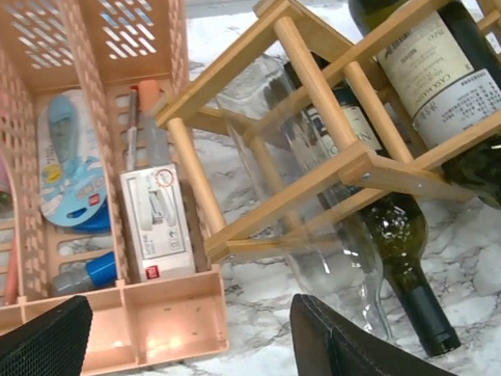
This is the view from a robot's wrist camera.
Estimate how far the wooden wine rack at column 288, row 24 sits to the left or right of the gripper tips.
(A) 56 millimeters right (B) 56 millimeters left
(A) 56 millimeters right
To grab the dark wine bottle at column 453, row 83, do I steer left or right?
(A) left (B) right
(B) right
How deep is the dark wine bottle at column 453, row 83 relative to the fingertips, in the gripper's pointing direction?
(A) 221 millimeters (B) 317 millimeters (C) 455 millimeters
(A) 221 millimeters
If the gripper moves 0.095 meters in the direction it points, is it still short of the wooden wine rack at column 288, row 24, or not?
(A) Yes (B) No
(A) Yes
